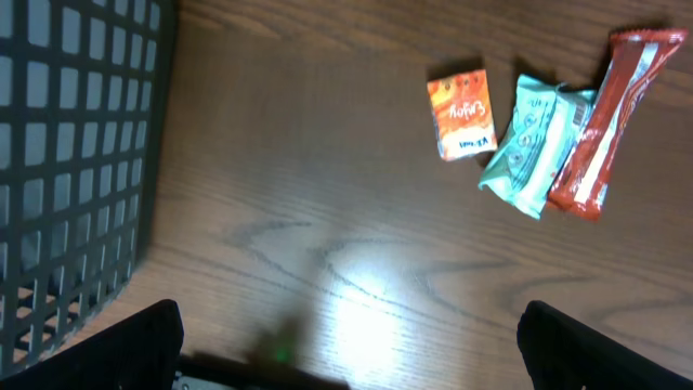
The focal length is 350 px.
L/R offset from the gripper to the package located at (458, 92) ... 9.8 cm right
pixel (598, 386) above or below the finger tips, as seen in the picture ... below
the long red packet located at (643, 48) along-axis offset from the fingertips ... 25.5 cm
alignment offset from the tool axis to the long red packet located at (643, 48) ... 25.4 cm right / 5.4 cm up
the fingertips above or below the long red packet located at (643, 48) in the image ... below
